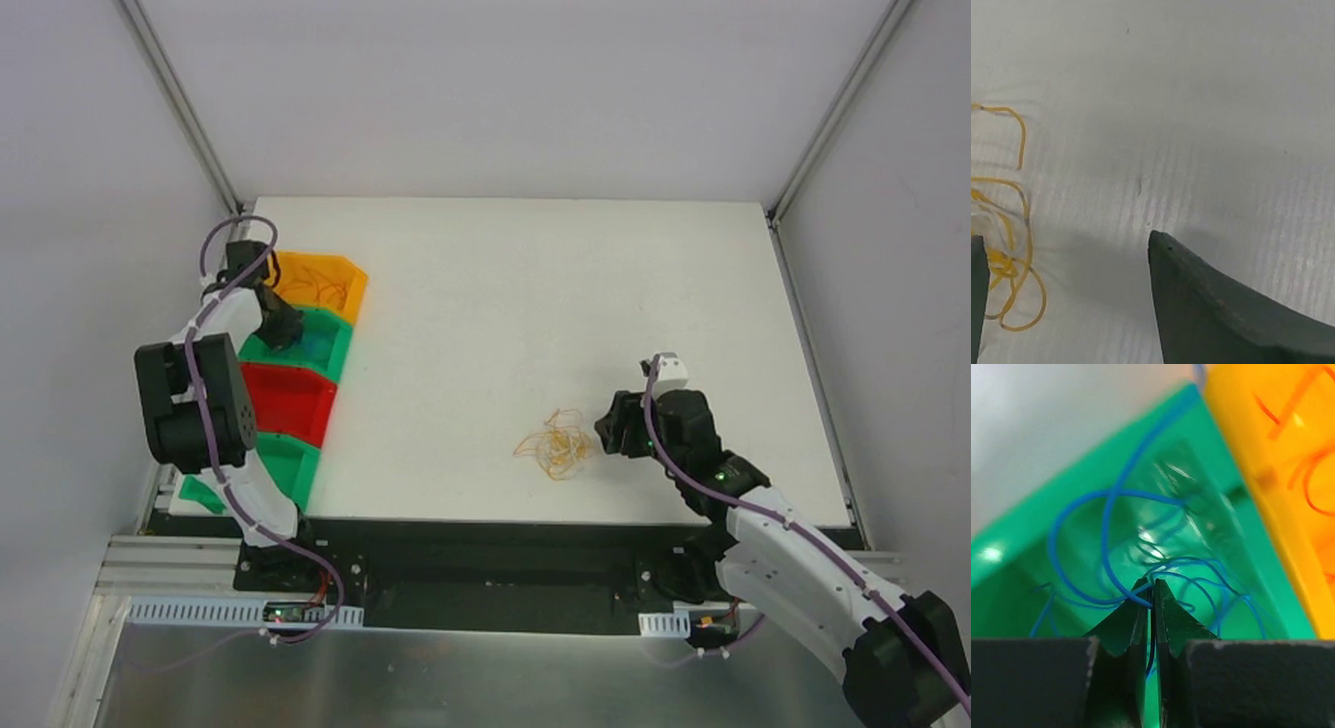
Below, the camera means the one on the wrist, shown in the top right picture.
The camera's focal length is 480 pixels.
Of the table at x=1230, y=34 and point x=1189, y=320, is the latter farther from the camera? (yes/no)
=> No
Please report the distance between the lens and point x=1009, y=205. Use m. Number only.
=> 0.21
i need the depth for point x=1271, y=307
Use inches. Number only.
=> 4
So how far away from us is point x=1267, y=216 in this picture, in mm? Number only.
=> 197
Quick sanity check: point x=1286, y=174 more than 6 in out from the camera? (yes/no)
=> Yes
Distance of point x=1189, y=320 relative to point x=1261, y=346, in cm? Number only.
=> 4
